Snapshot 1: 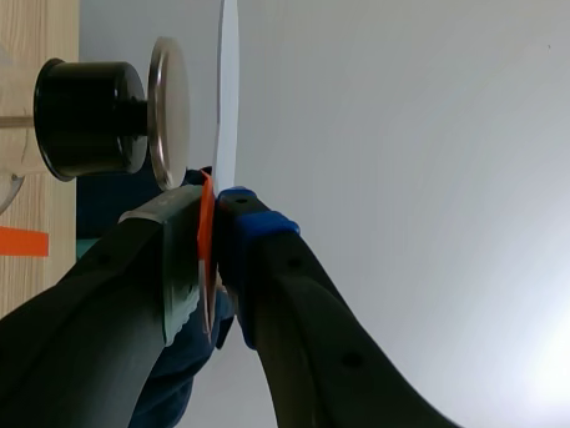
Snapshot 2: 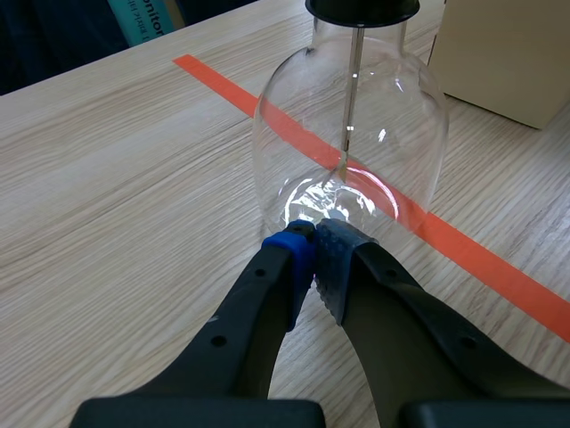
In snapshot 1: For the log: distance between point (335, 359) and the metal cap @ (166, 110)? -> 0.101 m
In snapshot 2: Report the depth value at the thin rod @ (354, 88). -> 0.128 m
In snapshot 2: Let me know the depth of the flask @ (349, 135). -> 0.137 m
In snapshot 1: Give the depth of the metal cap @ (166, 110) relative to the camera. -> 0.144 m
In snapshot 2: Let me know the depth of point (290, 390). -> 0.153 m
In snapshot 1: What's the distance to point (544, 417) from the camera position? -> 1.758 m
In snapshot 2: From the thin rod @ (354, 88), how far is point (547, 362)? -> 0.145 m
